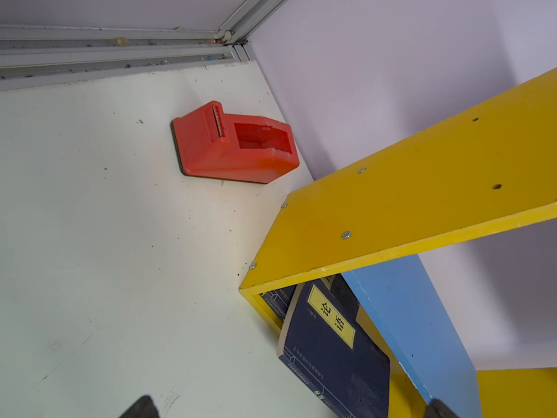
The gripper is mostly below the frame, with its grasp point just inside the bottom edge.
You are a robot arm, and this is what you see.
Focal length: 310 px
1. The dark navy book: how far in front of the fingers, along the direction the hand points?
21.3cm
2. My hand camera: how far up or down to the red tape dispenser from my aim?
up by 1.7cm
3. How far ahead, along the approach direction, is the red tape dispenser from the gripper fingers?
29.8cm
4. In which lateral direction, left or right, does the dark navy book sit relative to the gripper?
right
